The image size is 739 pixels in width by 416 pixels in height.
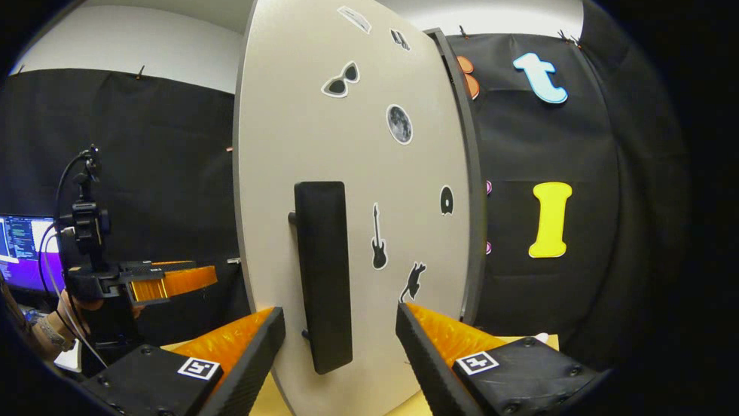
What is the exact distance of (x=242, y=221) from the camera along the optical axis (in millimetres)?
116

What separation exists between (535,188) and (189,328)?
1.73 m

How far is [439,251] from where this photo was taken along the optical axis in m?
0.28

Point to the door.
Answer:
(361, 149)

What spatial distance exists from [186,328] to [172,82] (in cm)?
166.3

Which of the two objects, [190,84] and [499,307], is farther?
[190,84]

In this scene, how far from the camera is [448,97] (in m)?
0.34

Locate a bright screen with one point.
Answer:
(19, 247)

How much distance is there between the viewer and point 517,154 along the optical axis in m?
0.70

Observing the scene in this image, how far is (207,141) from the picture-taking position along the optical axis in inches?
40.80

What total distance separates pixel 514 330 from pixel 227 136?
1727mm

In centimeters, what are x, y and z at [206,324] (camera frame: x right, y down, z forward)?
(-83.4, 72.5, 92.8)

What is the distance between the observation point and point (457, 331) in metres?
0.10

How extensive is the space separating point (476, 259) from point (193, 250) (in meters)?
1.22

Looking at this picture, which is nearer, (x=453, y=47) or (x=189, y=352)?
(x=189, y=352)

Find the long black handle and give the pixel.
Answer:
(322,273)

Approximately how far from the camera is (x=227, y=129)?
1.09 metres

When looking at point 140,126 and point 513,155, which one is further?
point 140,126

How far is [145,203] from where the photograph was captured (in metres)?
0.84

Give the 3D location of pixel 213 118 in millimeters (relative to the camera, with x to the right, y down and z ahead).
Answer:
(-852, -570, 1054)
